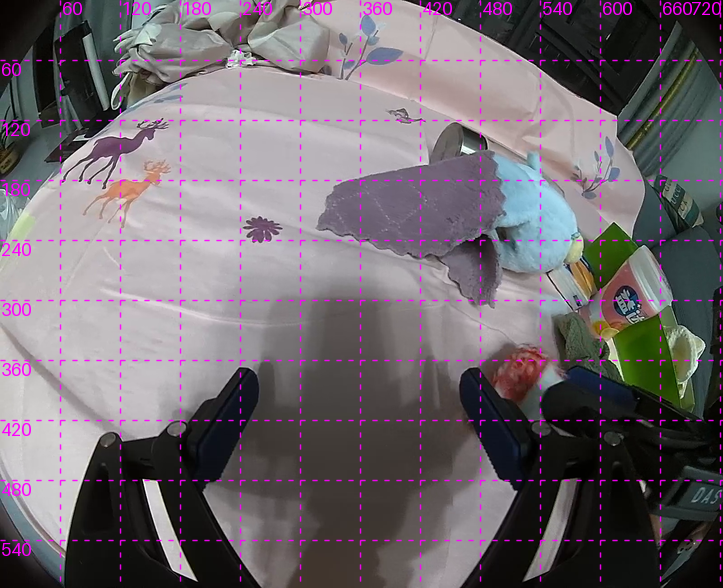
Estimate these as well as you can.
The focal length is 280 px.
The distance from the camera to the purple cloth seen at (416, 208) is 19.3 centimeters.
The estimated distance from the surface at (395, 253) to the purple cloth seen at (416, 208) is 3.9 centimeters.
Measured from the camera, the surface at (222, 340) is 12.4 centimeters away.
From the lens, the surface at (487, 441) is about 8.2 centimeters away.
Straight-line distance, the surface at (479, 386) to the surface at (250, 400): 9.0 centimeters.
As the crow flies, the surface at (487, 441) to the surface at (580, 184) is 68.1 centimeters.
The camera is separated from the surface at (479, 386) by 9.6 centimeters.
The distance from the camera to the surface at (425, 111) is 37.2 centimeters.
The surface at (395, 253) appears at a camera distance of 18.6 centimeters.
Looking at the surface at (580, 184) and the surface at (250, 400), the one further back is the surface at (580, 184).
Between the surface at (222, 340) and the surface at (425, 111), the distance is 44.3 centimeters.
